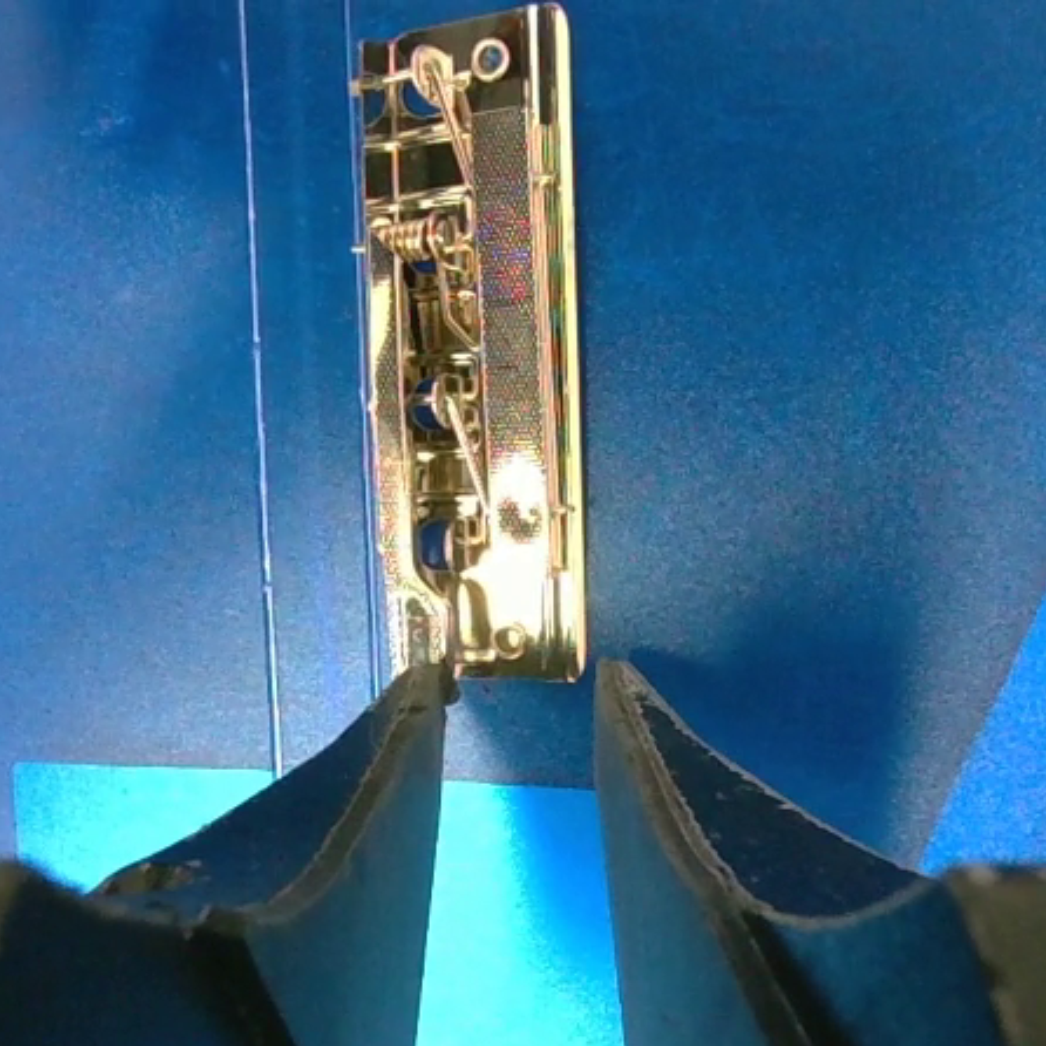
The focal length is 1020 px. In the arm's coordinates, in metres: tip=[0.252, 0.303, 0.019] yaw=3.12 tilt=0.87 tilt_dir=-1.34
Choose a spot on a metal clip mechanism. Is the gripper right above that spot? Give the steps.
Metal clip mechanism: pixel (465, 87)
Where the gripper would land: (533, 674)
Error right in the image ≈ -0.010 m
Error up in the image ≈ 0.089 m
Image right, in the arm's axes = (cos(yaw), sin(yaw)) = (cos(3.12), sin(3.12)) = (-1.000, 0.022)
Image up, in the arm's axes = (-sin(yaw), cos(yaw)) = (-0.022, -1.000)
Move = error right × image right + error up × image up = -0.010 × (-1.000, 0.022) + 0.089 × (-0.022, -1.000) = (0.008, -0.089) m
Goal = tip + move = (0.252, 0.303) + (0.008, -0.089) = (0.260, 0.214) m
Length of the move = √(0.008² + (-0.089)²) = 0.089 m
Lined up (within 0.02 m)? 0.089 ≥ 0.02, so no
